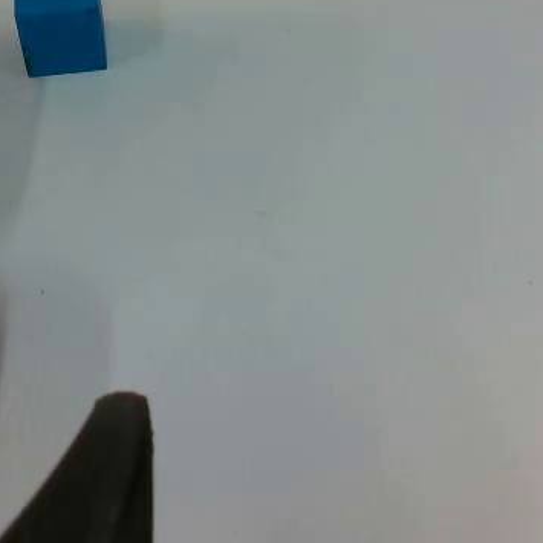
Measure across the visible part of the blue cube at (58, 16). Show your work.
True size ≈ 5.0 cm
Opposite edges: (15, 21), (102, 12)
Apparent size = sqrt((102 - 15)^2 + (21 - 12)^2) = 87 px
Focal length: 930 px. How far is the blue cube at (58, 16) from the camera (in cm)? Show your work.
Distance from the camera = focal length * true size / apparent size = 930 * 5.0 / 87 = 53.4 cm
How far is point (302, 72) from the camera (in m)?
0.565
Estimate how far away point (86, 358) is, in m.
0.442
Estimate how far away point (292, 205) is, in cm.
49.8
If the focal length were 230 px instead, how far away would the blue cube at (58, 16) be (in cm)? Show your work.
Distance from the camera = focal length * true size / apparent size = 230 * 5.0 / 87 = 13.2 cm
